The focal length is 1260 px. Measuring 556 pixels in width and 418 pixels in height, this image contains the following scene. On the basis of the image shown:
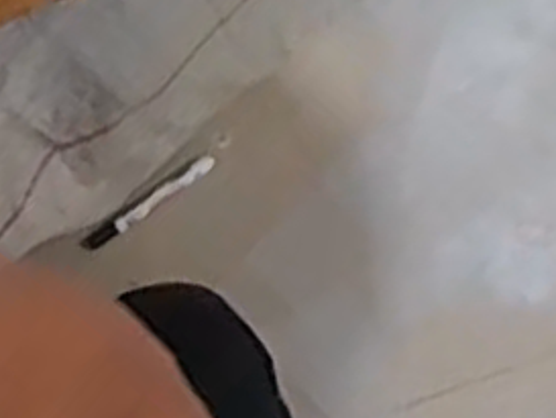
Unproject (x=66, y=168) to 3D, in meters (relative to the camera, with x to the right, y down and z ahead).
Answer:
(-0.175, -0.034, 1.033)

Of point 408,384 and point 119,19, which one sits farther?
point 408,384

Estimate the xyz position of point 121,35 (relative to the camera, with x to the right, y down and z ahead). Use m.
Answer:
(-0.119, -0.132, 0.956)

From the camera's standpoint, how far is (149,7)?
956mm

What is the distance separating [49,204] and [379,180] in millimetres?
352

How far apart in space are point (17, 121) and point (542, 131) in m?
0.546

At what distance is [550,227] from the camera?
1.235m

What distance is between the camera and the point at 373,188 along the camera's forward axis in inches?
49.12

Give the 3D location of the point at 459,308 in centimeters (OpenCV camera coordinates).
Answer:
(16.9, 9.4, 120.9)

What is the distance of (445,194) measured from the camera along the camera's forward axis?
1.245m

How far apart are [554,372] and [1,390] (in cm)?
101.3

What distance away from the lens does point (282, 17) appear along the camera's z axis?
1110mm

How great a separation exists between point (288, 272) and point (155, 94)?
265 millimetres

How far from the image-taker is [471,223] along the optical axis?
1.233 meters

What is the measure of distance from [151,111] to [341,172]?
26.8cm

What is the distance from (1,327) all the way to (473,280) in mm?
962

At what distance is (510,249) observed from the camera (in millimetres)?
1226

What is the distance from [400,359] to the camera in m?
1.183

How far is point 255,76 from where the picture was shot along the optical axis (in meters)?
1.183
